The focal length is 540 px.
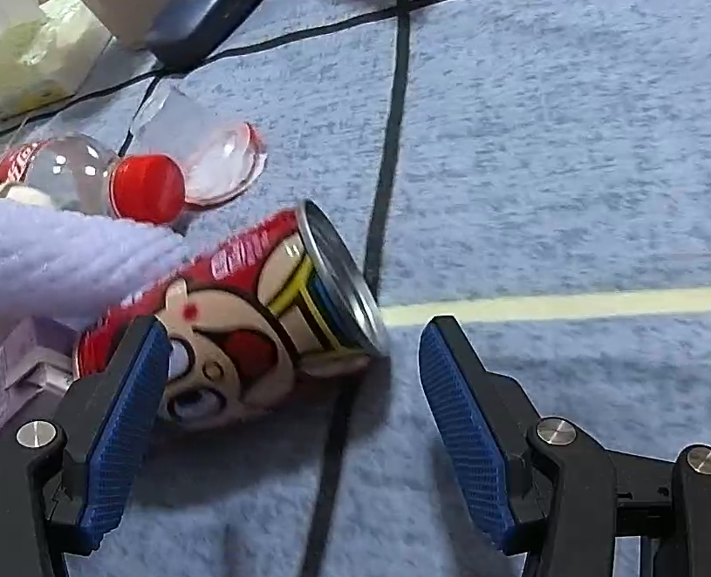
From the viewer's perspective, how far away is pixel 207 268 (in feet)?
0.46

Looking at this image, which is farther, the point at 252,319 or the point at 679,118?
the point at 679,118

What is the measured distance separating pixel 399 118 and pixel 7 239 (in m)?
0.15

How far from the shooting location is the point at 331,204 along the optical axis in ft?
0.64

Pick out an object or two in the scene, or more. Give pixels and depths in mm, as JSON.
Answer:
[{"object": "red cap", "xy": [143, 185], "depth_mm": 194}, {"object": "red can", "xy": [249, 314], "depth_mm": 131}]

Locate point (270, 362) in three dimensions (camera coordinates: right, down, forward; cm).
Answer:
(-2.1, 1.9, 13.4)

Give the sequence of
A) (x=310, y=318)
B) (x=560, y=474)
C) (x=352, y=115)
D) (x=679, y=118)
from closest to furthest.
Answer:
(x=560, y=474) < (x=310, y=318) < (x=679, y=118) < (x=352, y=115)

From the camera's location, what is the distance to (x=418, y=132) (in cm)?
19.5

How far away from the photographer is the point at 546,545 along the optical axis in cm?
6.2

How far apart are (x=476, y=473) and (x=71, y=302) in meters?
0.12

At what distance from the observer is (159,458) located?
0.17 m

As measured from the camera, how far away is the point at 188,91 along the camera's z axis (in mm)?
274

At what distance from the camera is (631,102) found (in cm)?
16.3

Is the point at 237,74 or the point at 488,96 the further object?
the point at 237,74

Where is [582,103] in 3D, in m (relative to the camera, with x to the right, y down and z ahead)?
(0.082, -0.062, 0.171)

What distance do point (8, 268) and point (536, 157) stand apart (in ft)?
0.54

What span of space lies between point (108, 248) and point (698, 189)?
18.4 cm

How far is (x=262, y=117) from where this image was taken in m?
0.24
